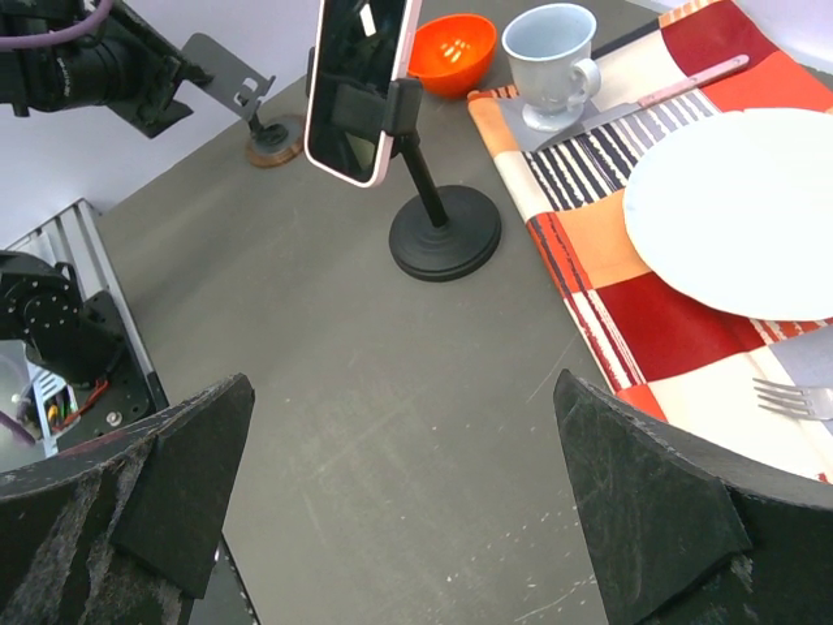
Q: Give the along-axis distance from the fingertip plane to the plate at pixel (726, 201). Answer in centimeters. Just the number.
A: 27
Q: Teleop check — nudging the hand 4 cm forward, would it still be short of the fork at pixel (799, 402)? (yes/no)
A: yes
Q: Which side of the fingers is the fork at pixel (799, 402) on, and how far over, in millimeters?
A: 272 to the right
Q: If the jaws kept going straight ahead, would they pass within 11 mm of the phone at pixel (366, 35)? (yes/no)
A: no
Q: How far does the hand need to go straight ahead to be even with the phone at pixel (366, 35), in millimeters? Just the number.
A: 264
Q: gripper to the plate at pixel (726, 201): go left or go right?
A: right
